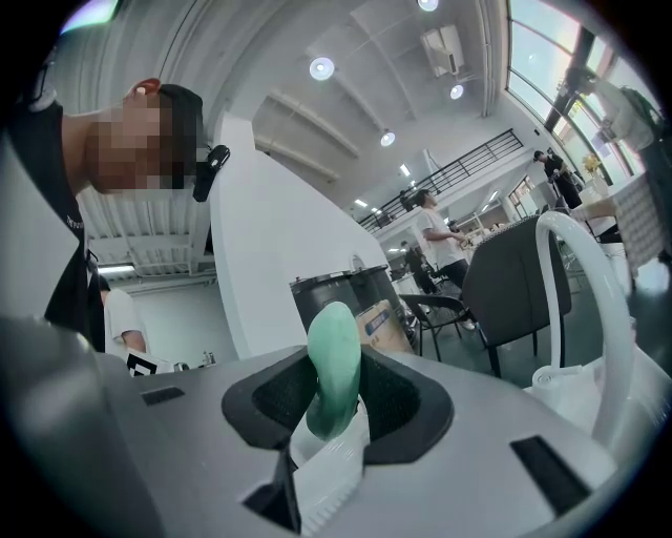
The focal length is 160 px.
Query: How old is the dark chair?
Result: Can't tell from the photo.
Query: Which of pixel 382,218 and pixel 305,133 is at the greater distance from the camera?
Result: pixel 382,218
Query: Looking at this photo, what's the depth of pixel 299,135, in feet?
Result: 12.6 feet
Query: Could you estimate how far pixel 389,229 is from the camera, in feet?
Result: 16.8 feet
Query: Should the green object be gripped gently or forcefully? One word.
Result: Gently
Query: Which of pixel 193,322 and the point @ 337,353 is the camera farther from?
Result: pixel 193,322
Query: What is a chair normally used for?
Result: It is normally used for sitting on.
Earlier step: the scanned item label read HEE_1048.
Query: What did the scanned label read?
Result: The scanned label read HEE_1048.
